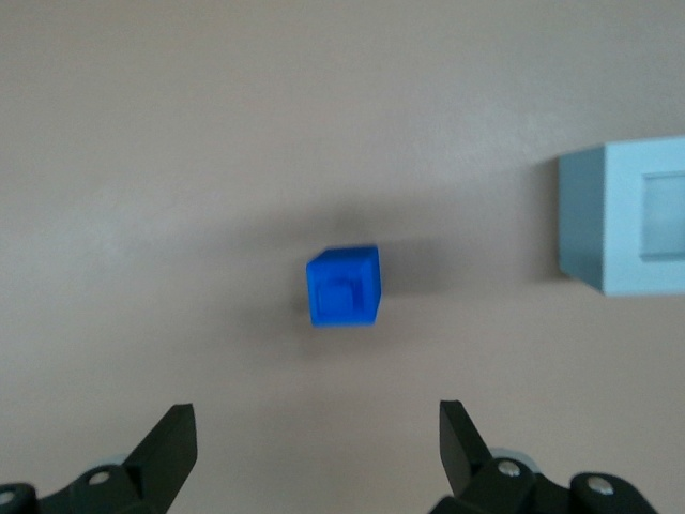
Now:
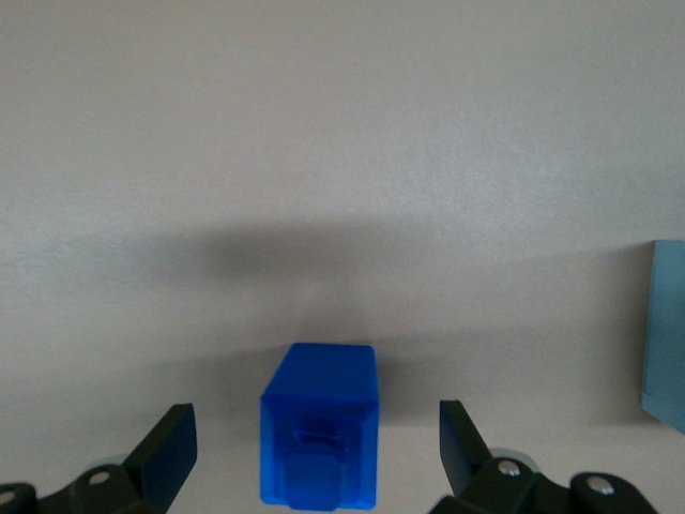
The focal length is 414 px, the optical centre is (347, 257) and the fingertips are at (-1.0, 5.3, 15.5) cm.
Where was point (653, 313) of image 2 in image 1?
[561, 203]
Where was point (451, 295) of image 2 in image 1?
[422, 205]
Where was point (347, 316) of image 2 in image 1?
[358, 225]
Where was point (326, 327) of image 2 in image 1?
[346, 233]
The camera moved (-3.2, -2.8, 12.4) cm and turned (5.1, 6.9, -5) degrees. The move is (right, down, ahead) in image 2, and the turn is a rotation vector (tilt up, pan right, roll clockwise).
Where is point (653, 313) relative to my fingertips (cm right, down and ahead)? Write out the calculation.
Same point in image 1: (561, 203)
Lens distortion: small
Corrected for the turn = (561, 203) rotated by (-5.1, -6.9, 5) degrees = (502, 258)
Shift in x = 502 - 653 = -151 px
Pixels from centre = 502 - 347 = 155 px
Depth = (focal length × move right - pixels from centre × move ahead) / shift = (414 × (-3.2) - 155 × 12.4) / (-151) = (-1324.8 - 1922) / (-151) = -3246.8 / (-151) = 21.5 cm
Right of the camera ≈ 16.1 cm
Down from the camera ≈ 2.9 cm
Offset = (right, down, depth) - fingertips = (16.1, 2.9, 21.5) - (-1.0, 5.3, 15.5) = (17.1, -2.4, 6.0) cm
Is that point where the fingertips would close? no
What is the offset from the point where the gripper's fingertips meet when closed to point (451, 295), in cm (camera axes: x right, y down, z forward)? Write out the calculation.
Same point in image 1: (422, 205)
Lens distortion: small
Corrected for the turn = (422, 205) rotated by (-5.1, -6.9, 5) degrees = (374, 247)
Shift in x = 374 - 451 = -77 px
Pixels from centre = 374 - 347 = 27 px
Depth = (focal length × move right - pixels from centre × move ahead) / shift = (414 × (-3.2) - 27 × 12.4) / (-77) = (-1324.8 - 334.8) / (-77) = -1659.6 / (-77) = 21.6 cm
Right of the camera = (x - centre x) × depth / focal length = (451 - 347) × 21.6 / 414 = 5.4 cm
Down from the camera = (y - centre y) × depth / focal length = (295 - 257) × 21.6 / 414 = 2.0 cm
Offset = (right, down, depth) - fingertips = (5.4, 2.0, 21.6) - (-1.0, 5.3, 15.5) = (6.4, -3.3, 6.1) cm
Is that point where the fingertips would close? no
